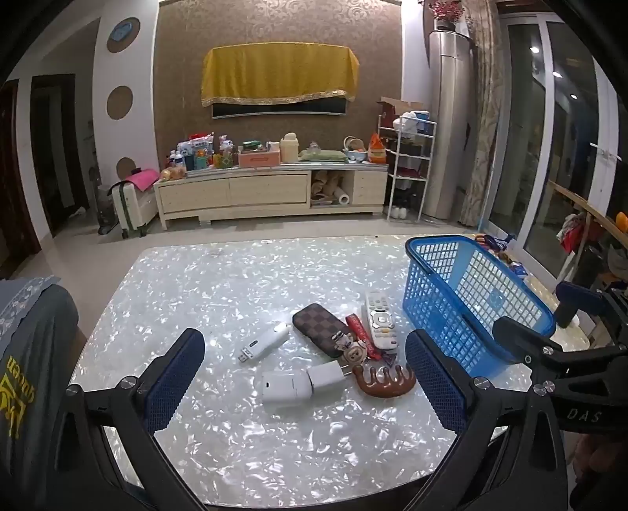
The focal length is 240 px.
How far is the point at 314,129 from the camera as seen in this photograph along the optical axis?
1837 millimetres

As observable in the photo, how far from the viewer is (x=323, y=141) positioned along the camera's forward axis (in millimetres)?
1905

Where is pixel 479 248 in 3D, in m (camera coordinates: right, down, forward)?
(0.344, -0.027, 0.399)

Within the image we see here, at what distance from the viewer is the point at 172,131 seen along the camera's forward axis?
5.463 ft

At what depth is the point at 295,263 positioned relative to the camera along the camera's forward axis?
1.902ft

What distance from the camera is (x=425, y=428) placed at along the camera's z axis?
25.0cm

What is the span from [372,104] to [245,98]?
1.080 metres

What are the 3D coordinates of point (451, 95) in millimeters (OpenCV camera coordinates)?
(1183, -1372, 1372)

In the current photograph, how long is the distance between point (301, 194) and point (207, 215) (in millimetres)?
736

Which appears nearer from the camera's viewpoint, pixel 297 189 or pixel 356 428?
pixel 356 428

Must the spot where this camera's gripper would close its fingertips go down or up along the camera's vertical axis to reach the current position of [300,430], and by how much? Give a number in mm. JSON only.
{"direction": "down", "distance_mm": 188}

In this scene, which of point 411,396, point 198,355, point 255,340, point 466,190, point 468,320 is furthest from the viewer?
point 466,190

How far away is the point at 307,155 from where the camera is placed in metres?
1.661

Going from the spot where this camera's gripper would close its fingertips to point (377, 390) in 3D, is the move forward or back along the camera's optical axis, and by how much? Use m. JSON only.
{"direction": "forward", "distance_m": 0.166}

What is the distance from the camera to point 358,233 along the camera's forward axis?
1.734 meters

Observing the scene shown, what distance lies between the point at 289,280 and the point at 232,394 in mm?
278

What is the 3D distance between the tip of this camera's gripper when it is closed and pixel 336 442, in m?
0.235

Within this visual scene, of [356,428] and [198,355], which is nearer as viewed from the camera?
[198,355]

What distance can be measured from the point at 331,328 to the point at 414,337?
0.299m

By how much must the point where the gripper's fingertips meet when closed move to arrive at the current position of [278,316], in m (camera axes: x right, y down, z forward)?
(-0.056, 0.067, 0.307)

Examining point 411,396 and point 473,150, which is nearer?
point 411,396

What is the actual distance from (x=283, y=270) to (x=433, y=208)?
1909 mm

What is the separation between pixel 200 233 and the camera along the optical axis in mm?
1668

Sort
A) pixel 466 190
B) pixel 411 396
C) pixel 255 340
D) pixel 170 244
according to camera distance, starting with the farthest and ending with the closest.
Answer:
1. pixel 466 190
2. pixel 170 244
3. pixel 255 340
4. pixel 411 396

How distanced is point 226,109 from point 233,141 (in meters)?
0.298

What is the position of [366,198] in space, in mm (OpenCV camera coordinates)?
(470, -512, 1882)

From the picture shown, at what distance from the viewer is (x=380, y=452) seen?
231mm
